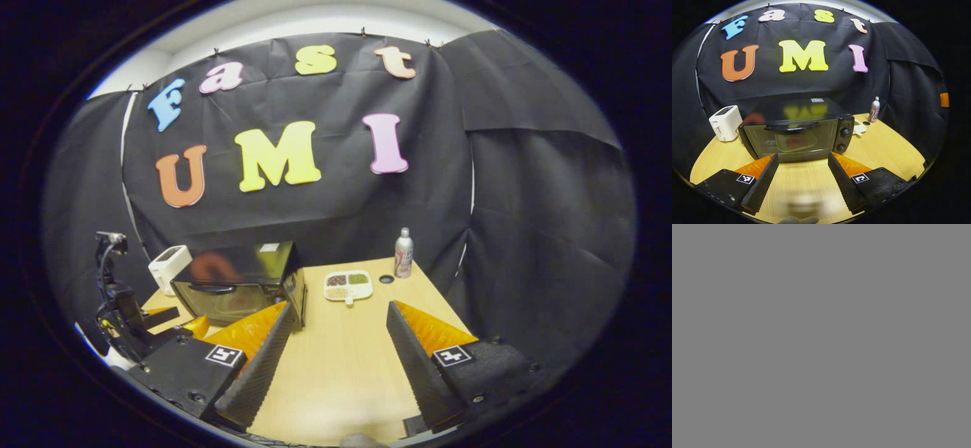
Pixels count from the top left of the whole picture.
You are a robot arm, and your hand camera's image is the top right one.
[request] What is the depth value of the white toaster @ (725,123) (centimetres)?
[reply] I'd say 28.6 centimetres.
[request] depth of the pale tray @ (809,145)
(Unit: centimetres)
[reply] Somewhere near 27.1 centimetres.
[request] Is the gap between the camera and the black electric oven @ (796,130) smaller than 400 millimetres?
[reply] yep
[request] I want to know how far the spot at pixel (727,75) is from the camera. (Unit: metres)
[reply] Maybe 0.409 metres.
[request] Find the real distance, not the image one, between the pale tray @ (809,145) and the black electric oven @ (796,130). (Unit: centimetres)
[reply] 7.4 centimetres
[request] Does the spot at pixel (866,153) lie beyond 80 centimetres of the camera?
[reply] nope
